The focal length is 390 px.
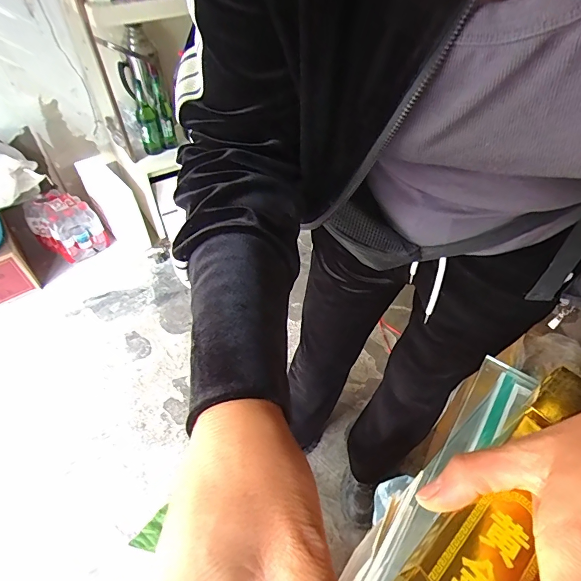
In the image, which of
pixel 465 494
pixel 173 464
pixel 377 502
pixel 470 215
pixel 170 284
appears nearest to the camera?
pixel 465 494

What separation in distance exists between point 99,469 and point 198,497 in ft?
3.595

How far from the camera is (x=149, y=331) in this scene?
1.367 meters

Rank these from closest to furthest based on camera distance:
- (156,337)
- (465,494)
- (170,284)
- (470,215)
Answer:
(465,494), (470,215), (156,337), (170,284)

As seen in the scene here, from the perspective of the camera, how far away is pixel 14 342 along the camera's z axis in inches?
56.43

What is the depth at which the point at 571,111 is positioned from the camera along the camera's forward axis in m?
0.207

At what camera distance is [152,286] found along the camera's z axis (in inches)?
57.67

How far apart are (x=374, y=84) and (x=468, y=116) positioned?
58mm

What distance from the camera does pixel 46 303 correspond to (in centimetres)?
146.3

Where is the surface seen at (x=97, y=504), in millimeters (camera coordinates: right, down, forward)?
(-494, 548, 990)

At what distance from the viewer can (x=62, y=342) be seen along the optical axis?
1336mm

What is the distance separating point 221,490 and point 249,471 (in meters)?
0.012

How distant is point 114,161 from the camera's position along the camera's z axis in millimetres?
1721

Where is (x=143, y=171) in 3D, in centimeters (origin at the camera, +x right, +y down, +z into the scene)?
(-51.9, -41.8, 136.5)

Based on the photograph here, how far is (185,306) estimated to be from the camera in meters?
1.418

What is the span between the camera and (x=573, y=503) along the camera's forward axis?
0.497 feet

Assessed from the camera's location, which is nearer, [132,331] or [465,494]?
[465,494]

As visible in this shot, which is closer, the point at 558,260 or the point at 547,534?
the point at 547,534

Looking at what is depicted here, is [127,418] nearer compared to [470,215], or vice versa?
[470,215]

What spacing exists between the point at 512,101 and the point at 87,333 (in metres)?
1.450

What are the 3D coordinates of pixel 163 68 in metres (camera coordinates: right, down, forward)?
(-0.402, -0.703, 1.222)

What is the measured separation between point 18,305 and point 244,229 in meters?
1.568

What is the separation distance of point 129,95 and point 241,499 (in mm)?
1365
